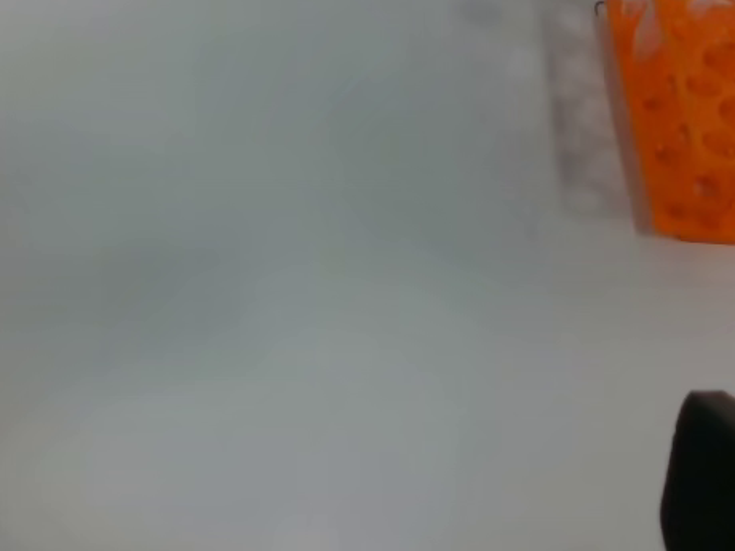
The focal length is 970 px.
Prompt: How far away is the rack at 727,109 from the hand's fingertips?
Response: ~37.3 cm

